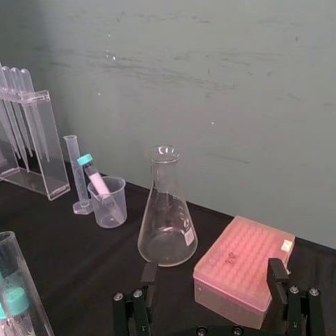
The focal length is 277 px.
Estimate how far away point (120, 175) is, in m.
0.99
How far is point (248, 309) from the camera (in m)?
0.28
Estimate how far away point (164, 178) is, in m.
0.33
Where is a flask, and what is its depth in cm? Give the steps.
Pixel: (167, 211)
Opposite edges: (168, 145), (168, 266)
Apparent size = 266 - 145 = 121 px
Physical size: about 16.0 cm
Depth = focal length * physical size / apparent size = 277 * 16.0 / 121 = 36.6 cm
